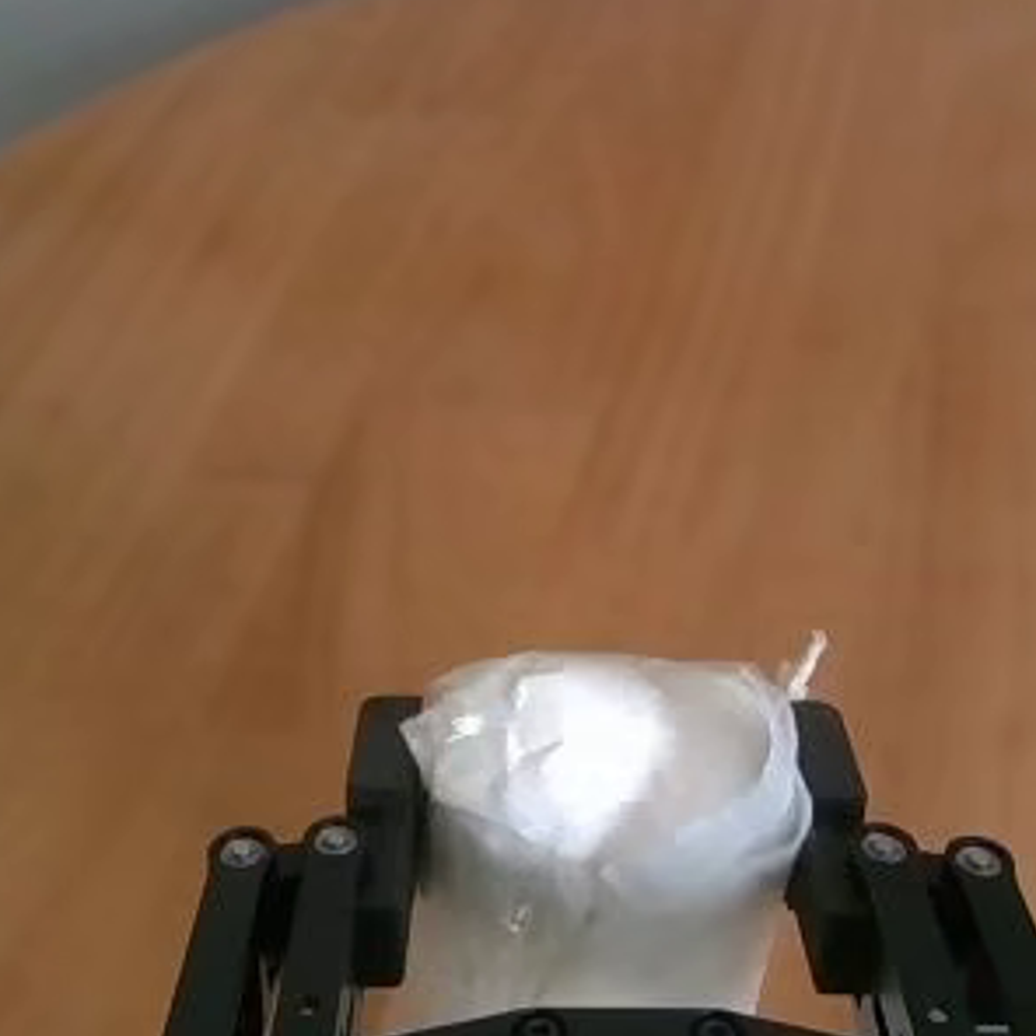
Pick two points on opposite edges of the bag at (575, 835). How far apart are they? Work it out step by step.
Actual span ~ 3.9 cm
Edges: (432, 841), (810, 827)
Span in pixels = sqrt((810 - 432)**2 + (841 - 827)**2) = 378 px
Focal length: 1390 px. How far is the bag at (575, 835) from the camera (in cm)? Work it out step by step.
Distance = focal length * actual span / span in pixels = 1390 * 3.9 / 378 = 14.3 cm
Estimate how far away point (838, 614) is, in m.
0.308
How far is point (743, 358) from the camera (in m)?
0.370
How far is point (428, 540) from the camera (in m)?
0.359
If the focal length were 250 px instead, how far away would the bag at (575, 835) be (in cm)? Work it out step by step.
Distance = focal length * actual span / span in pixels = 250 * 3.9 / 378 = 2.6 cm
